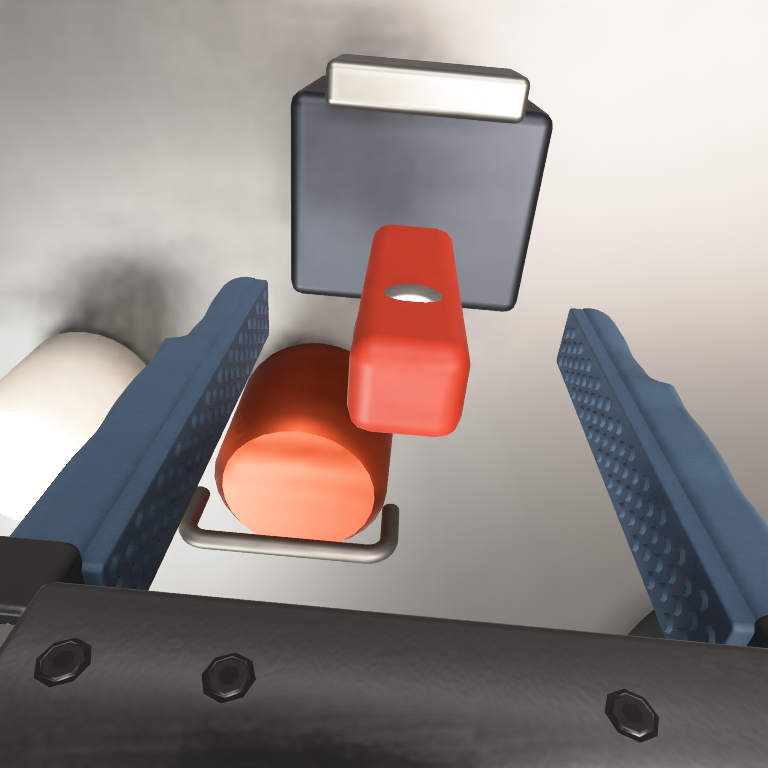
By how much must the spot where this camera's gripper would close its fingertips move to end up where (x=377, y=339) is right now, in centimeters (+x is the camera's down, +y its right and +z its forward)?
(0.7, -1.0, -3.2)

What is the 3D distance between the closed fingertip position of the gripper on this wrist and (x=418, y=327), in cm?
2.7

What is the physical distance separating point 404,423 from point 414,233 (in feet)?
0.276

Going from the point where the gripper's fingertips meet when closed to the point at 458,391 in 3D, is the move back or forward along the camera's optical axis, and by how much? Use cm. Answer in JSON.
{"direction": "back", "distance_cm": 2.9}

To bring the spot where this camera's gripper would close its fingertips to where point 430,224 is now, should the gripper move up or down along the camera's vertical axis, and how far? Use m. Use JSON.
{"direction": "up", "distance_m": 0.054}

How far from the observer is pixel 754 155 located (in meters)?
0.332

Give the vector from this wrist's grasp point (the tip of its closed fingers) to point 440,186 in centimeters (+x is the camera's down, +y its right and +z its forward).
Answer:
(-6.8, 1.6, 9.4)

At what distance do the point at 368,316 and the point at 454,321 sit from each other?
2.1cm

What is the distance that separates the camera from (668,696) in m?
0.057

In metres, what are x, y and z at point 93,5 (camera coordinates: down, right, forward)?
(-0.194, -0.149, 0.310)

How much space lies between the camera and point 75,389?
1.179 ft

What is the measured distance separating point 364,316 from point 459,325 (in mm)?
23

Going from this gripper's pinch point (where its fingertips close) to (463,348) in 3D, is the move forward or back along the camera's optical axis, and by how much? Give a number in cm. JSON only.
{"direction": "back", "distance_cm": 3.0}

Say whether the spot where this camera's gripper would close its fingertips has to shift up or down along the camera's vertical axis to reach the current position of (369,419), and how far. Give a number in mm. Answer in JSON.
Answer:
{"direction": "down", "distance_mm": 26}

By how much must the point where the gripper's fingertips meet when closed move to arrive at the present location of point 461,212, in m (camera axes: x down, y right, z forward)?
(-0.058, 0.025, 0.100)

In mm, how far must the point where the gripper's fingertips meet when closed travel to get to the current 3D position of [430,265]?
20

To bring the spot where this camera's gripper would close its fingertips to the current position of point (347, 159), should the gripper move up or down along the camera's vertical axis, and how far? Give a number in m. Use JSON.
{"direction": "up", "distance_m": 0.078}

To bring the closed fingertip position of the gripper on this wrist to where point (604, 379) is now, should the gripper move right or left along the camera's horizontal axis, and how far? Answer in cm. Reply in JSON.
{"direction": "right", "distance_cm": 3.9}

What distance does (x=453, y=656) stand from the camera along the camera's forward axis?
0.059m

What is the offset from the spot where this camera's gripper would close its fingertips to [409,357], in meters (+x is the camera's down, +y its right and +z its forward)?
(0.012, -0.003, -0.033)
